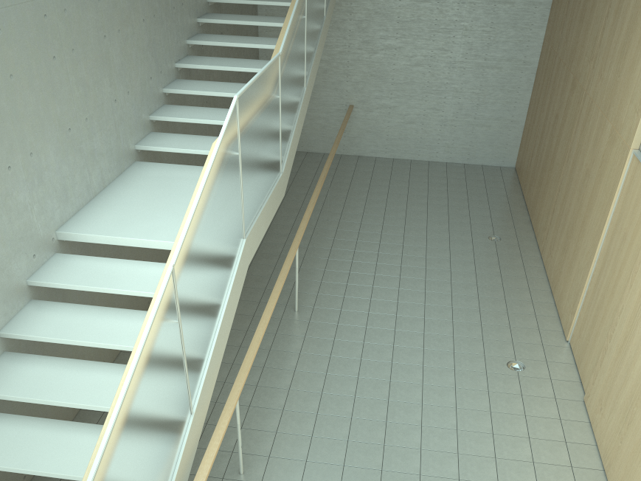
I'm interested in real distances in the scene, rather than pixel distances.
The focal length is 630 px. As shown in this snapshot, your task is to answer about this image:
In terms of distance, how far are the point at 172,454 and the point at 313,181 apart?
26.5 ft

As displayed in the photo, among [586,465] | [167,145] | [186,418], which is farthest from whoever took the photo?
[167,145]

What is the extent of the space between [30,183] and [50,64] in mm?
930

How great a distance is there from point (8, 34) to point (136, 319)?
2020mm

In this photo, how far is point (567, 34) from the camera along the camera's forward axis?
9646mm

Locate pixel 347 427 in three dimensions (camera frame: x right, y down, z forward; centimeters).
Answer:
(25, 165, 546)

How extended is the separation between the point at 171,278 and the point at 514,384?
4.03 m

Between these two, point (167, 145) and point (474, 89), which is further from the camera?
point (474, 89)

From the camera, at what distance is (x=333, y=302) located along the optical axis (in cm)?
753

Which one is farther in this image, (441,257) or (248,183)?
(441,257)

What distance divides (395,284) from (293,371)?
2.27m

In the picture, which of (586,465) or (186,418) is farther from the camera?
(586,465)

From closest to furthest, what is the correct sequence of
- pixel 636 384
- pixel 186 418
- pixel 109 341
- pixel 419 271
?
pixel 186 418
pixel 109 341
pixel 636 384
pixel 419 271

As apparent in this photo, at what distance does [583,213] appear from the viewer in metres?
7.21

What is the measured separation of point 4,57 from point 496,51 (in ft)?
28.7

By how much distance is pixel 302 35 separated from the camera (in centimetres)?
717

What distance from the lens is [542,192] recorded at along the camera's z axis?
9.49 meters

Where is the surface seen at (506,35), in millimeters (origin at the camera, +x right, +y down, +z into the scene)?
(3006, -3160, 11489)

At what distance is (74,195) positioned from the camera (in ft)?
18.3

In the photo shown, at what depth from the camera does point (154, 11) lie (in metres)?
7.32

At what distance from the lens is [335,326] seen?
705cm

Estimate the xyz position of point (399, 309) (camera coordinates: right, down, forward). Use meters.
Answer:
(0.93, 0.79, 7.44)

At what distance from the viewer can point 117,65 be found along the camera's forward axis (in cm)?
643
